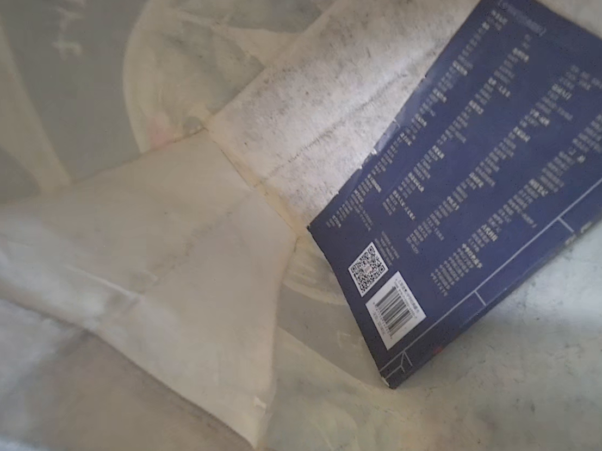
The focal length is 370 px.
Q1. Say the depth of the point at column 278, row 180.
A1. 243 mm

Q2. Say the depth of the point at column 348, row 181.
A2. 225 mm

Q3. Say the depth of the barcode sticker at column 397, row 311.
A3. 187 mm

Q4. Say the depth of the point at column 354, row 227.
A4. 218 mm

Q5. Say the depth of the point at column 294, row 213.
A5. 243 mm

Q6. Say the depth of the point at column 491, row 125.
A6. 166 mm

